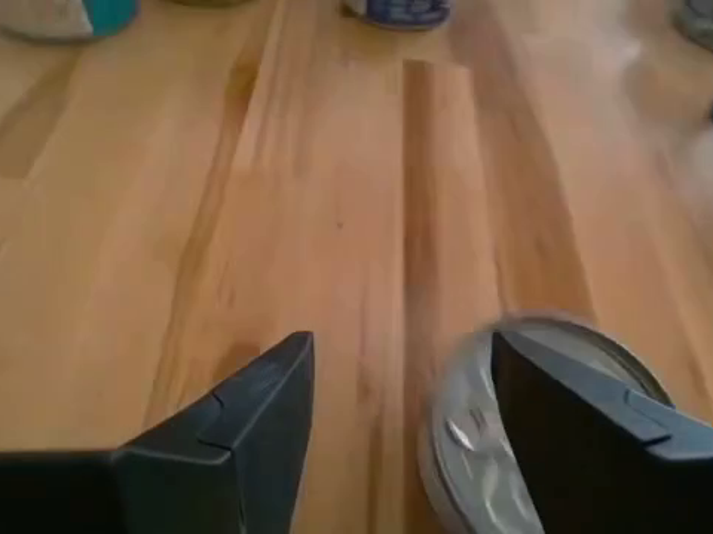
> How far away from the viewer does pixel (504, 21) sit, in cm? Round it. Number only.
35
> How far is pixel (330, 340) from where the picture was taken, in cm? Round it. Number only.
20
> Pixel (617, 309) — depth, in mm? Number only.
219
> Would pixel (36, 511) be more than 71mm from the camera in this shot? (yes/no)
No
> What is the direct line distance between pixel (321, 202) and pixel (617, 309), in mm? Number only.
147
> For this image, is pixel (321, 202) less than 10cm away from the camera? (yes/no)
No
